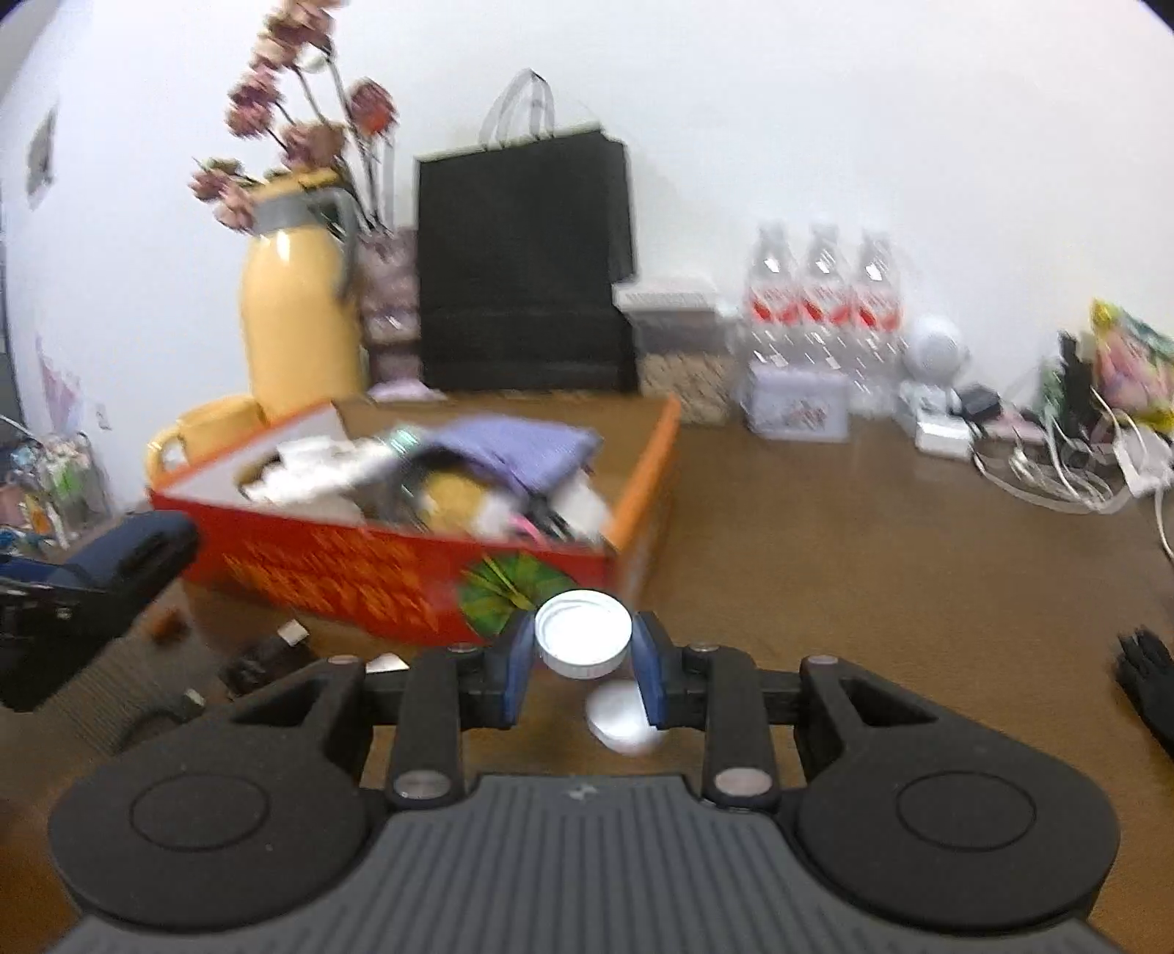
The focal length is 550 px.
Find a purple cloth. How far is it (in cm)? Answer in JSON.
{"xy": [527, 455], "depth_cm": 29.6}
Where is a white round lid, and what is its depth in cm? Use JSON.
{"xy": [580, 627], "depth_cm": 13.1}
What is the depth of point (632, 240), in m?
0.611
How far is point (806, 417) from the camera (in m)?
0.518
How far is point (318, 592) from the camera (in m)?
0.264
